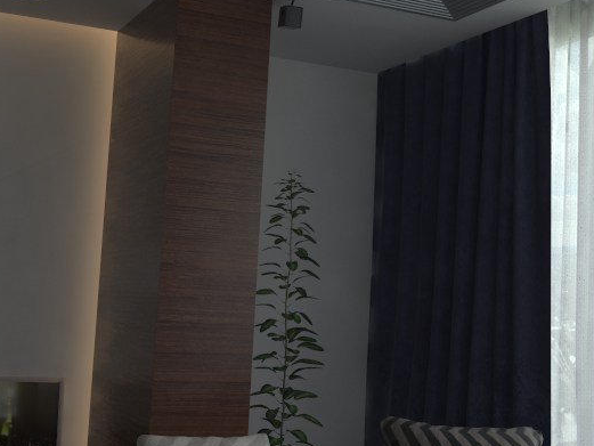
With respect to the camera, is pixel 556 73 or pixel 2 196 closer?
pixel 556 73

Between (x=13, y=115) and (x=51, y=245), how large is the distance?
0.71 meters

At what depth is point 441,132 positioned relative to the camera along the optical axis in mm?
5449

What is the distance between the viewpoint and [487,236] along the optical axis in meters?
4.94

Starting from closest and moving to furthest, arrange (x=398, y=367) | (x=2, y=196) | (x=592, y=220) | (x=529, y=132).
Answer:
(x=592, y=220) < (x=529, y=132) < (x=2, y=196) < (x=398, y=367)

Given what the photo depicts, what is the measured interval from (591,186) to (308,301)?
1.94 m

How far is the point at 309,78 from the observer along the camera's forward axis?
5.87m

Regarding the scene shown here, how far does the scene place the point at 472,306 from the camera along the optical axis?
5072mm

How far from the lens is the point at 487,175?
496cm

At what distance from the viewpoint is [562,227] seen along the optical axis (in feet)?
15.1

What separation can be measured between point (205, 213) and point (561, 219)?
5.32 ft

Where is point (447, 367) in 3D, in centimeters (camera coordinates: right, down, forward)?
(78, 75, 523)

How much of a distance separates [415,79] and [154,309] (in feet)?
7.15

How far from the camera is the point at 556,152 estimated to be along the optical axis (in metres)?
4.65

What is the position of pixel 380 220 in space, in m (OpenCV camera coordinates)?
(0.49, -0.01, 5.92)

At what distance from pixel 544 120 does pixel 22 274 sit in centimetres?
274

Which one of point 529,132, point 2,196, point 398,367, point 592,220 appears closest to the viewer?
point 592,220

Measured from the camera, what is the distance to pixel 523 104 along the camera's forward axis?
15.7 ft

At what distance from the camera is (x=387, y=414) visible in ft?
18.8

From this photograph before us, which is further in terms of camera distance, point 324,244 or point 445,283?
point 324,244

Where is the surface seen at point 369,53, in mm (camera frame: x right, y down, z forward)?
(405, -945, 5578)

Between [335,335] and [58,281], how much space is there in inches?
63.6
